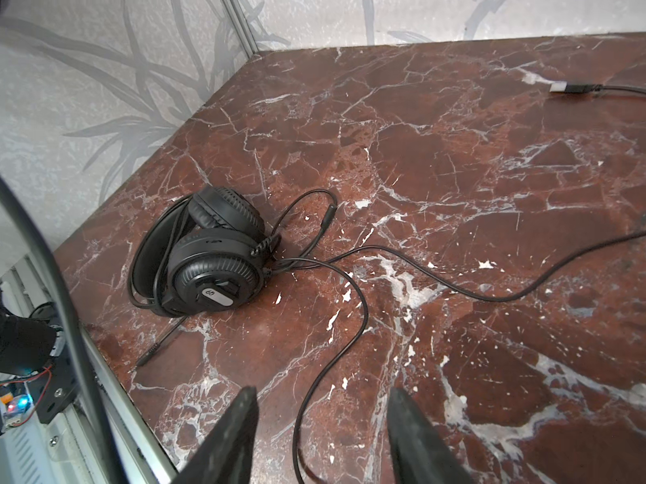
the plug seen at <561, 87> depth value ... 36 cm
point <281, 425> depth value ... 25 cm
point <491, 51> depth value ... 45 cm
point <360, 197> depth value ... 37 cm
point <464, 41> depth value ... 49 cm
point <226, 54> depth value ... 78 cm
